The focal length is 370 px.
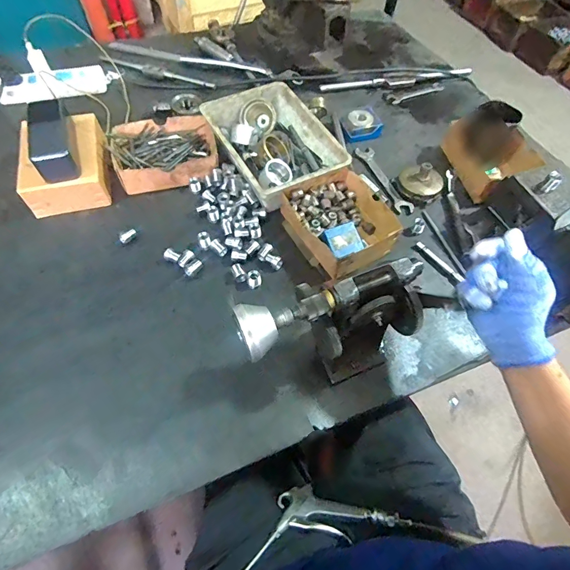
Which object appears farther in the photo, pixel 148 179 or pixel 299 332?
pixel 148 179

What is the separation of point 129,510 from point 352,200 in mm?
525

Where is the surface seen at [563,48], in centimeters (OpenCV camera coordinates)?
(155.2, -131.7, 207.2)

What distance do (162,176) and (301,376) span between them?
39.4 cm

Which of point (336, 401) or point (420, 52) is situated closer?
point (336, 401)

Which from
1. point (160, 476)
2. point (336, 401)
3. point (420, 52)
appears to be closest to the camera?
point (160, 476)

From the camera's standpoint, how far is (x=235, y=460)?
1.412 ft

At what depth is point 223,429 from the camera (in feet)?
1.478

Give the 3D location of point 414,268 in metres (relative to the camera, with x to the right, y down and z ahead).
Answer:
(0.130, -0.017, 0.373)

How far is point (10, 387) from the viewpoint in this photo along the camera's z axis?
46.0 cm

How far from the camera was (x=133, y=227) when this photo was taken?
59.5 cm

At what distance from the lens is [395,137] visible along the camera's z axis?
749mm

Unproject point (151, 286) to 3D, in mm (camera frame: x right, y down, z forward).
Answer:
(-197, 3, 551)

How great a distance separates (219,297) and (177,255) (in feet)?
0.307

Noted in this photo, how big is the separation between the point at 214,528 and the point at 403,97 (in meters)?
0.887

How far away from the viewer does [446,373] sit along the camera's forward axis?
0.513 metres

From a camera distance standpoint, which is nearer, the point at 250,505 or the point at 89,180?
the point at 250,505

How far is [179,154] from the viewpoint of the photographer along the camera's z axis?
64.9 cm

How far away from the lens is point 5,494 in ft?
1.324

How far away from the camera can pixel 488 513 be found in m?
0.976

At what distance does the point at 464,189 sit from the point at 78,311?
26.80 inches

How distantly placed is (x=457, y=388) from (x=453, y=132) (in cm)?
72.5

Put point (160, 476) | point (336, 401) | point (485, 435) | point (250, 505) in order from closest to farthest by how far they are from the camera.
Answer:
1. point (160, 476)
2. point (336, 401)
3. point (250, 505)
4. point (485, 435)
